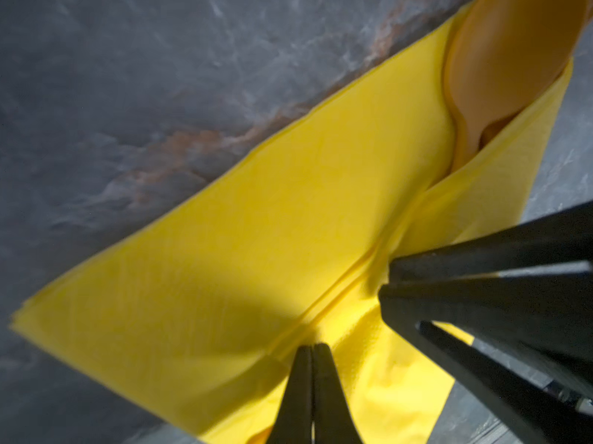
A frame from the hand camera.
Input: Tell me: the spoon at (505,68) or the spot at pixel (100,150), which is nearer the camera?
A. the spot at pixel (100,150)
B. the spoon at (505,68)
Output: A
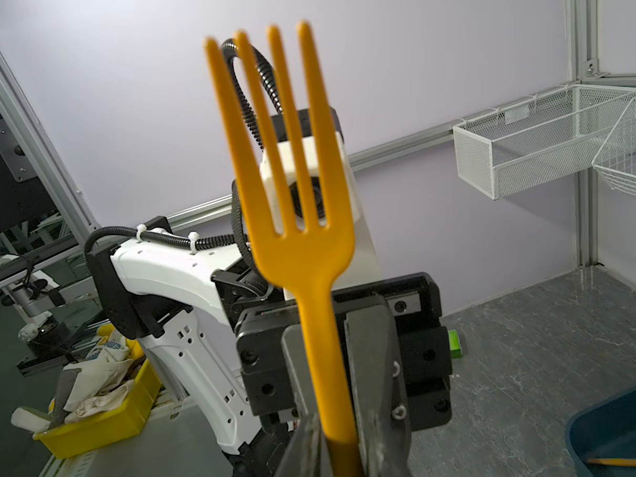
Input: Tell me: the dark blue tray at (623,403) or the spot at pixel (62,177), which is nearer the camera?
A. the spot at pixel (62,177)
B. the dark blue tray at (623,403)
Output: B
